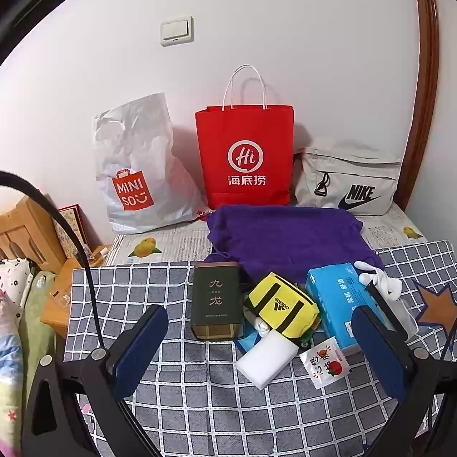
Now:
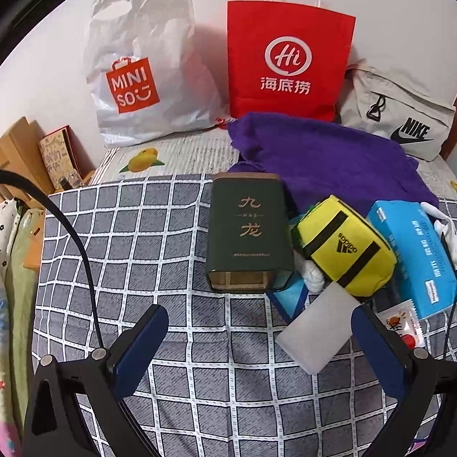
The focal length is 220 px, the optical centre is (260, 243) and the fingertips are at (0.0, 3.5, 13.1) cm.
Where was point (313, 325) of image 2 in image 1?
[258, 356]
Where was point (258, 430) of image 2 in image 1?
[228, 427]
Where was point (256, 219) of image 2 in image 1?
[219, 294]
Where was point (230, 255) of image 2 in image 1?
[203, 316]
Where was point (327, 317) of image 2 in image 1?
[267, 351]
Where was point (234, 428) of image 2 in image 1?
[211, 426]
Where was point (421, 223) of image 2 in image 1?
[347, 279]
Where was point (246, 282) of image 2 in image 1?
[219, 333]
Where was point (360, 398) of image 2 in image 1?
[305, 410]
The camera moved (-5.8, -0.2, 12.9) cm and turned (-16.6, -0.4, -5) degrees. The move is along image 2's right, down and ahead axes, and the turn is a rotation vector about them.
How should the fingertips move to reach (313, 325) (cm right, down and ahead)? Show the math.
In image 1: (258, 356)
Lens distortion: too large to triangulate
Depth by eye ≈ 18.1 cm
Right of the camera ≈ 4.8 cm
Down from the camera ≈ 7.2 cm
Offset = (right, down, depth) - fingertips = (4.8, 7.2, 18.1) - (0.0, 3.5, 13.1) = (4.8, 3.7, 5.0) cm
Between the fingers? no
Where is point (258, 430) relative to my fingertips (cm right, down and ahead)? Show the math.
In image 1: (228, 427)
Lens distortion: too large to triangulate
Depth by eye ≈ 15.0 cm
Right of the camera ≈ -0.1 cm
Down from the camera ≈ 17.4 cm
Offset = (right, down, depth) - fingertips = (-0.1, 17.4, 15.0) - (0.0, 3.5, 13.1) = (-0.1, 13.9, 1.9) cm
Between the fingers? no
